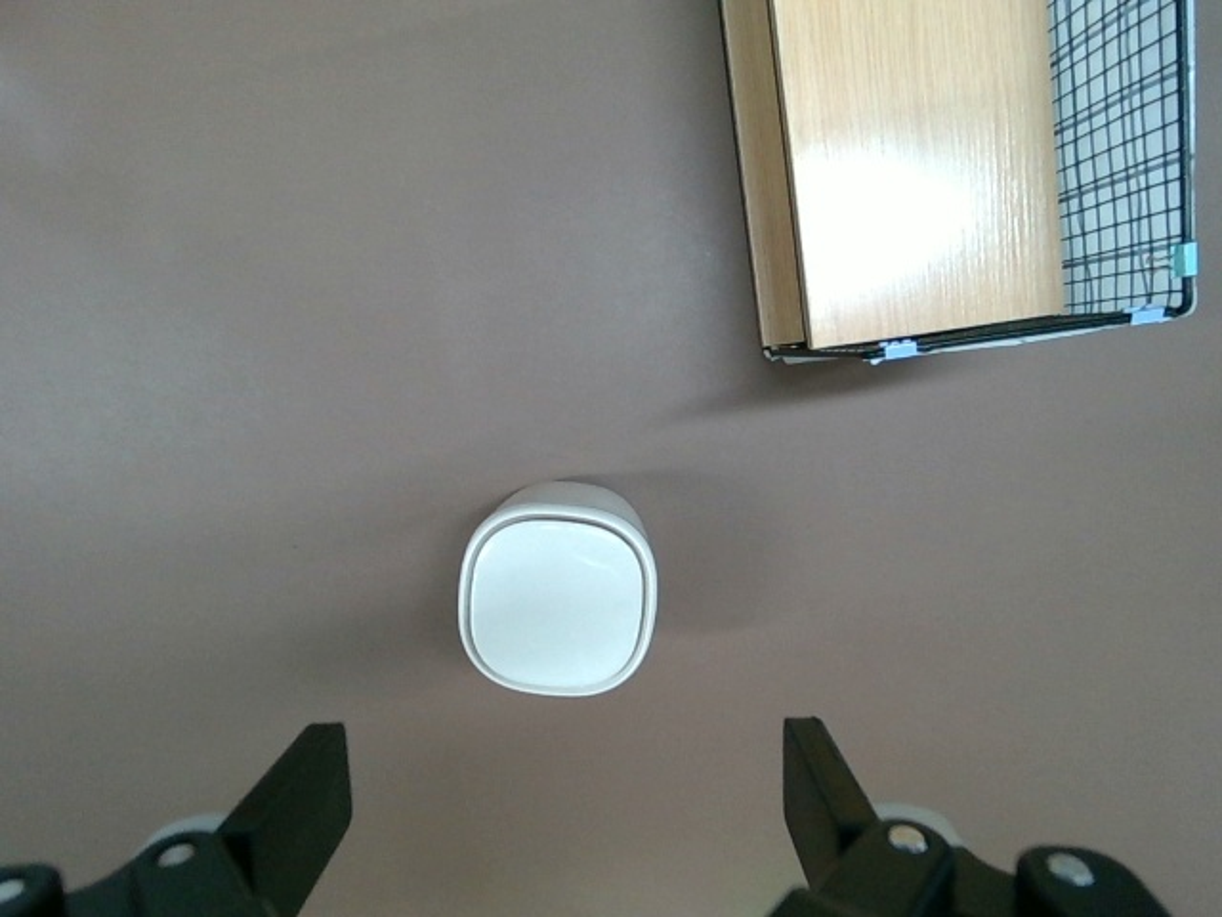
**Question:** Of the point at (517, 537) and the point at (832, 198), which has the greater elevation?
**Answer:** the point at (517, 537)

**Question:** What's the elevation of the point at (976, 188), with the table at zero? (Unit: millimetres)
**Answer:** 63 mm

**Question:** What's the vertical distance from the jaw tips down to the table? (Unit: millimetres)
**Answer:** 456 mm

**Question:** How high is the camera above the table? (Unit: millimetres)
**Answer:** 601 mm

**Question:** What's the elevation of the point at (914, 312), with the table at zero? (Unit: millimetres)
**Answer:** 68 mm

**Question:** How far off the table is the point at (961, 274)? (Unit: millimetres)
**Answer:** 61 mm

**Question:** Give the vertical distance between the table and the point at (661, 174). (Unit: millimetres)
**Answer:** 0 mm

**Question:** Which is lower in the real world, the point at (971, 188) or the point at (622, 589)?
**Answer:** the point at (971, 188)

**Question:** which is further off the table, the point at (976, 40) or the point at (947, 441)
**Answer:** the point at (976, 40)

